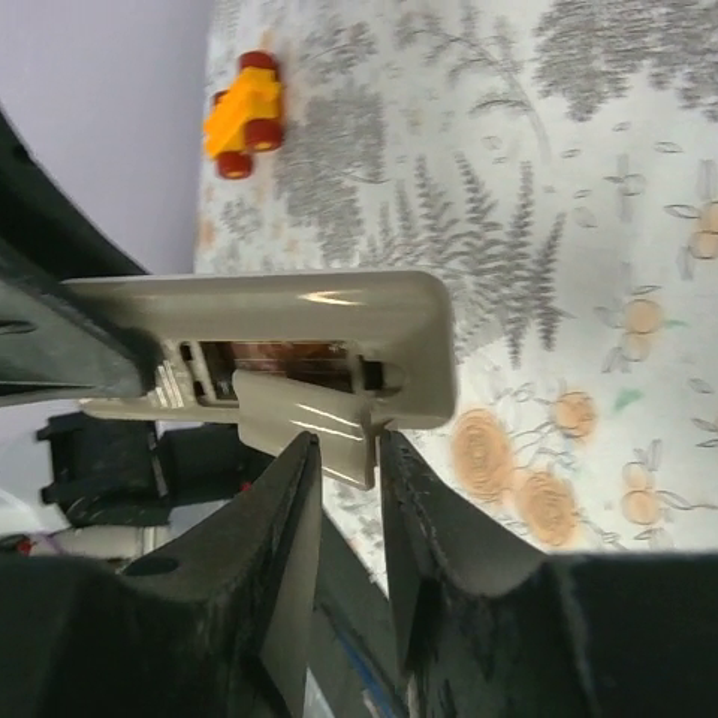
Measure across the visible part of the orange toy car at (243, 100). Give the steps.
Real size ≈ 8.9 cm
Edge pixels: (243, 54), (243, 177)
Apparent size = 177 - 54 = 123 px
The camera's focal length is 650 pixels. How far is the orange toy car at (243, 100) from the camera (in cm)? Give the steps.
Depth = focal length * real size / apparent size = 650 * 8.9 / 123 = 47.0 cm
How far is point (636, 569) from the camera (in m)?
0.034
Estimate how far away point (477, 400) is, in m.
0.277
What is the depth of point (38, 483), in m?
0.438
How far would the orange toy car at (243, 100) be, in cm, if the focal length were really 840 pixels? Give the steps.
Depth = focal length * real size / apparent size = 840 * 8.9 / 123 = 60.8 cm
